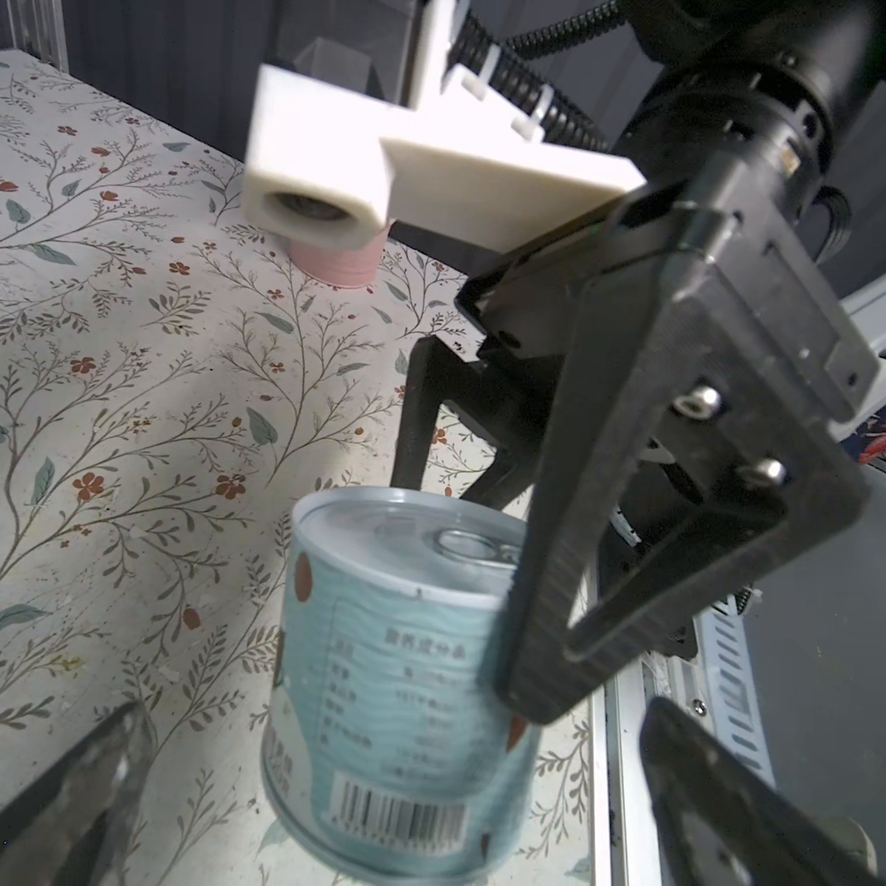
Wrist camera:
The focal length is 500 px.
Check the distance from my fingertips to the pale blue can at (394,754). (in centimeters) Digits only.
1.1

